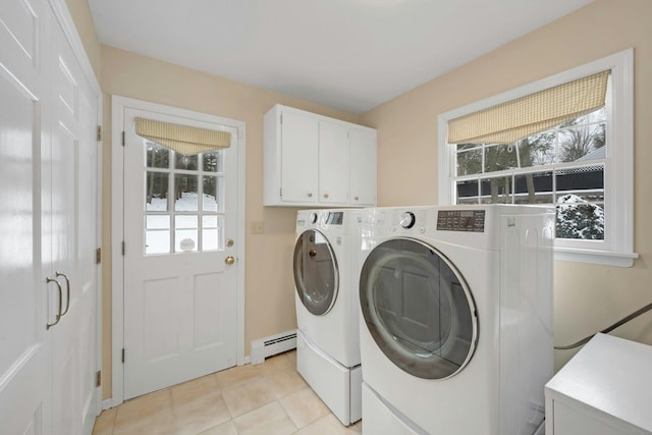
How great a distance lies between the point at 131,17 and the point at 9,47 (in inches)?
46.6

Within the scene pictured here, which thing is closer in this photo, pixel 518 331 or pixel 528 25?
pixel 518 331

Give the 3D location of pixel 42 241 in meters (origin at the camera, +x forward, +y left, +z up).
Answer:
(0.83, 0.88, -0.08)

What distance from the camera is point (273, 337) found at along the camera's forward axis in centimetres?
241

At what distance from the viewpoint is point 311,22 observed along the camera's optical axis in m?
1.59

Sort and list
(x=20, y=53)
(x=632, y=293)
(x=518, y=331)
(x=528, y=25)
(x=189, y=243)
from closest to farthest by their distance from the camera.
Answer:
1. (x=20, y=53)
2. (x=518, y=331)
3. (x=632, y=293)
4. (x=528, y=25)
5. (x=189, y=243)

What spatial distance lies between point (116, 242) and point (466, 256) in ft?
6.87

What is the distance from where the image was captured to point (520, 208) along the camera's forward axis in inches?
41.1

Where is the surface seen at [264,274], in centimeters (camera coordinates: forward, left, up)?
(240, 55, -51)

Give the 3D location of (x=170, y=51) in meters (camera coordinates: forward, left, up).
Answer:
(1.86, 1.08, 1.15)

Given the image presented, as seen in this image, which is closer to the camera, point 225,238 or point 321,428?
point 321,428

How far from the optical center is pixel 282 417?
5.56 ft

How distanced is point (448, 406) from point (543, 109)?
172cm

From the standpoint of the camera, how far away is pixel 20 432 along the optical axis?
0.70 metres

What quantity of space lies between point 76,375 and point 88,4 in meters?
1.90

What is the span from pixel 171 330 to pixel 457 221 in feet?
6.83

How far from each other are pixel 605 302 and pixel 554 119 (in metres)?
1.04

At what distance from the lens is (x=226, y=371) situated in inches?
85.4

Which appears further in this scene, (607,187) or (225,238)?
(225,238)

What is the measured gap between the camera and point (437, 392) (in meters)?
1.10

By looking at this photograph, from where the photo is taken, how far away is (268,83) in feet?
7.48

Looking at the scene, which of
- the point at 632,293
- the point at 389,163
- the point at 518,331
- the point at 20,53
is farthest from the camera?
the point at 389,163

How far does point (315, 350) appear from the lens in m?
1.89
